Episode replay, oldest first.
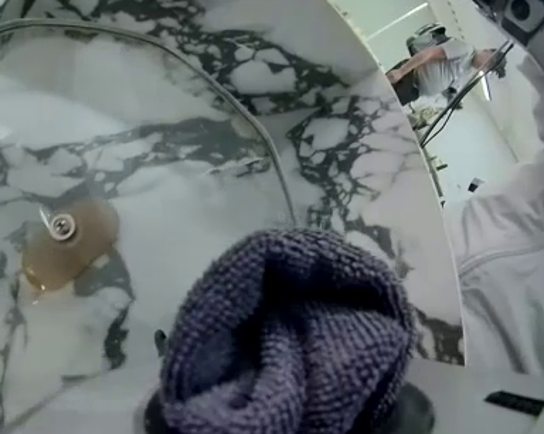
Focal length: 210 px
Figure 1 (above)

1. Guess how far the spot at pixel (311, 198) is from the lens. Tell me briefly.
Roughly 7.4 inches from the viewpoint.
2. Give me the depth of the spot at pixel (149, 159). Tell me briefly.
Depth: 6.8 inches.
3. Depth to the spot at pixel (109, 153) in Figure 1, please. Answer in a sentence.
The camera is 5.9 inches from the spot at pixel (109, 153) in Figure 1.
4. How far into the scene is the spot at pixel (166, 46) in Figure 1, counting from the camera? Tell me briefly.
Somewhere near 6.7 inches.
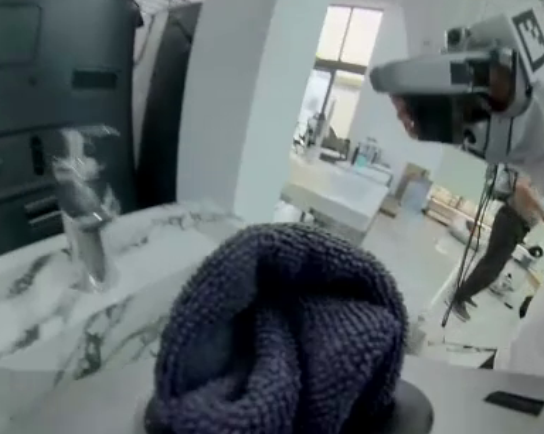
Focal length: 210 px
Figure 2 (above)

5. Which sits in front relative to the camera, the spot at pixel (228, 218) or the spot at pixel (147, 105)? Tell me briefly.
Should be the spot at pixel (228, 218).
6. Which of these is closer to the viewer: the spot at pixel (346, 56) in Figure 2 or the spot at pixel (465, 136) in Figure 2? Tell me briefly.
the spot at pixel (465, 136) in Figure 2
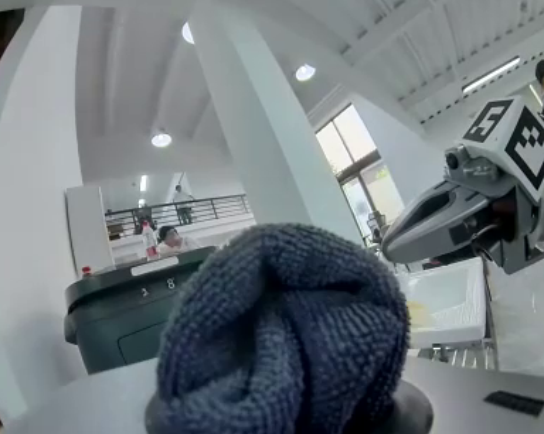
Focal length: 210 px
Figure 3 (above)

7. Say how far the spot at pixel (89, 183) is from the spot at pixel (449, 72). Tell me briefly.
Roughly 293.6 inches.
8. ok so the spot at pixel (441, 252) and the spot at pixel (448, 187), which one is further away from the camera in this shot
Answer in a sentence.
The spot at pixel (448, 187) is farther.
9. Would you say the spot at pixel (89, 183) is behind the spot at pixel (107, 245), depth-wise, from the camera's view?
Yes.
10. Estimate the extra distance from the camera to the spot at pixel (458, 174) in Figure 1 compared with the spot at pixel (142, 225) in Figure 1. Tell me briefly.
Looks like 92.1 inches.
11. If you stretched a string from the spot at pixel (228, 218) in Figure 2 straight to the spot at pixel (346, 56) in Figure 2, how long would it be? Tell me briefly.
Best guess: 247.2 inches.
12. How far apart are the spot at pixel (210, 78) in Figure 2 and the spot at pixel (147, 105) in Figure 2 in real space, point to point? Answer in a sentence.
I get 19.6 inches.
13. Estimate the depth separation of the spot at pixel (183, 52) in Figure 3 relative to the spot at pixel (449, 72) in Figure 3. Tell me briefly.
Approximately 31.6 inches.
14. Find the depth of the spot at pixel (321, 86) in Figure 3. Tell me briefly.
About 191.3 inches from the camera.
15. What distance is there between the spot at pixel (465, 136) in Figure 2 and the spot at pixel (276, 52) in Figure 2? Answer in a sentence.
It's about 15.3 inches.
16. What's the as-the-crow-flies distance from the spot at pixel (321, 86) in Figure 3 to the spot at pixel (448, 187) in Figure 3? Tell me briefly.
Approximately 227.8 inches.
